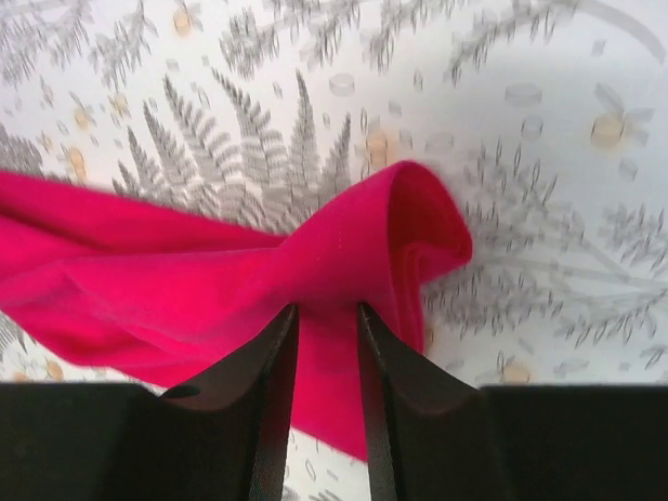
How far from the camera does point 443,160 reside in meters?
0.160

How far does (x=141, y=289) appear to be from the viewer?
0.684ft

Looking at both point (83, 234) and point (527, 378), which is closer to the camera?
point (527, 378)

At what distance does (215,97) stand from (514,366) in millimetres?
173

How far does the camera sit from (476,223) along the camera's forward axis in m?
0.162

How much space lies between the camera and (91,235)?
0.245 metres

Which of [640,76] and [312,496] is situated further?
[312,496]

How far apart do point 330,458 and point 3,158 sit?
276 millimetres

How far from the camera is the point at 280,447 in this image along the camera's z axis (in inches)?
3.92

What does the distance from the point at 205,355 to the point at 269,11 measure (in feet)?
0.528

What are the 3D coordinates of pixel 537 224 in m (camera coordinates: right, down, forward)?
(0.073, -0.009, 0.153)

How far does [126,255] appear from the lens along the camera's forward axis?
0.230m

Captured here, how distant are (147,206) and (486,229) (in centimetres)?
17.0

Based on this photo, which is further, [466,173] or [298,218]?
[298,218]

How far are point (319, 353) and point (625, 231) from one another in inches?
4.79

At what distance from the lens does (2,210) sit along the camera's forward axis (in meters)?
0.271

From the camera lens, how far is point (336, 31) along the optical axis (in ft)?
0.536

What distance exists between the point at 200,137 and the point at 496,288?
0.488 feet

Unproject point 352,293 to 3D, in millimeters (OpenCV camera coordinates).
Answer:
(6, 15, 145)

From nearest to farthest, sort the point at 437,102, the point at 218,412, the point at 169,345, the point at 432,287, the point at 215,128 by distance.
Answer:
the point at 218,412, the point at 437,102, the point at 432,287, the point at 215,128, the point at 169,345

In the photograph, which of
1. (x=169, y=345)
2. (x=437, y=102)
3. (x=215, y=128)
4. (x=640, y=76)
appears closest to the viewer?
(x=640, y=76)

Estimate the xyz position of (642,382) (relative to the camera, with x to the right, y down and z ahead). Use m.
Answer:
(0.112, 0.048, 0.153)

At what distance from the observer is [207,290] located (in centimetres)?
19.0
